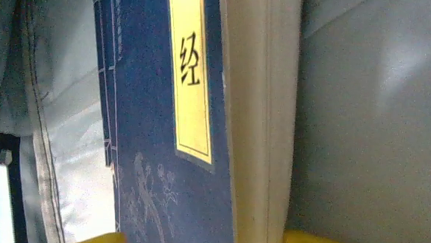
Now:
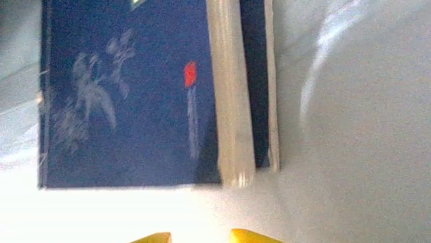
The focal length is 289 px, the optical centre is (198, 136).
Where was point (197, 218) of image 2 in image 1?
hidden
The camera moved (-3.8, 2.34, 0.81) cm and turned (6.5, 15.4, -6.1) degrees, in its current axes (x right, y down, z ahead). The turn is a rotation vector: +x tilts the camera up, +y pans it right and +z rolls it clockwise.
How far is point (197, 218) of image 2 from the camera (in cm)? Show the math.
In image 1: hidden, so can't triangulate
Depth ~ 14.0 cm
